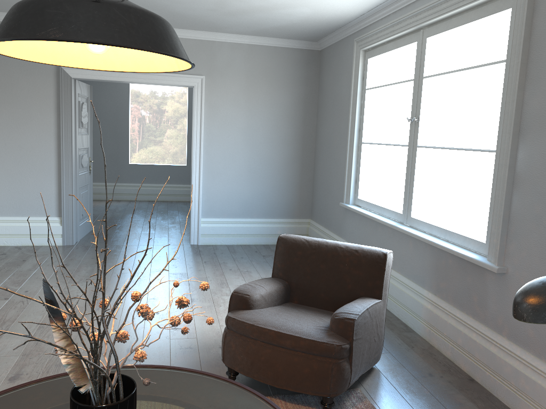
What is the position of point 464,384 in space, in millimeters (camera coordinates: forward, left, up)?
(2962, -1198, -1150)

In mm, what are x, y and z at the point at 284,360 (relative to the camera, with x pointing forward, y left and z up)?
(2510, -61, -847)

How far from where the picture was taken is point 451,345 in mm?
3282

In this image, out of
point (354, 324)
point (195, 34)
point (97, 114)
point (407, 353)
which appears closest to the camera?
point (354, 324)

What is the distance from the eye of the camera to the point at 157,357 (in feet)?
10.3

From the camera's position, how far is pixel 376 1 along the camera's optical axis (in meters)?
4.28

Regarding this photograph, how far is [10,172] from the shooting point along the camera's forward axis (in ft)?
18.8

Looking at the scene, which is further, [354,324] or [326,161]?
[326,161]

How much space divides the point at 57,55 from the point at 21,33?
1.27 ft

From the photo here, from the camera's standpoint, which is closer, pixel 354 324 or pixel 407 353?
pixel 354 324

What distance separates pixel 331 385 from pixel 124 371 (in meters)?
1.07

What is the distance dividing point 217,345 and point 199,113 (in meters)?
3.52

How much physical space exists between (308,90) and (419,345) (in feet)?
12.8

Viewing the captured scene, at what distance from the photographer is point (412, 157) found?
4.00 meters

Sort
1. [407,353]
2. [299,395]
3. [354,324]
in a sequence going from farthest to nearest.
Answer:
[407,353]
[299,395]
[354,324]

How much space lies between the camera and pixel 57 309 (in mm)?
1255

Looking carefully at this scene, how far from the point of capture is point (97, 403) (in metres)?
1.32

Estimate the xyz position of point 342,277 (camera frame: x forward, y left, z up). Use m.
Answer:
(3.07, -0.45, -0.49)

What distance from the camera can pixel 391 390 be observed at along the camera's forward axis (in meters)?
2.86

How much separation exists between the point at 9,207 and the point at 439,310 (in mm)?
5044

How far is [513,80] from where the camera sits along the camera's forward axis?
9.09 feet

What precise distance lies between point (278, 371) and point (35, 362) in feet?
5.22
